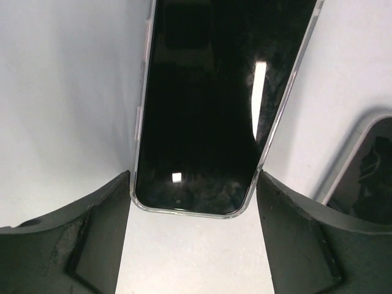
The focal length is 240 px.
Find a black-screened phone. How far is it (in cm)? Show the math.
Position in the image: (208, 104)
Edge pixels: (146, 94), (277, 110)
Size in pixels = √((277 − 146)² + (110 − 94)²) = 132 px
Actual size ≈ 6.9 cm
Depth = focal length × actual size ÷ size in pixels = 240 × 6.9 ÷ 132 = 12.5 cm
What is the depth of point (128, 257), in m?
0.20
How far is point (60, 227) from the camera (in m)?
0.07
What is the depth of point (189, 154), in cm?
13.3
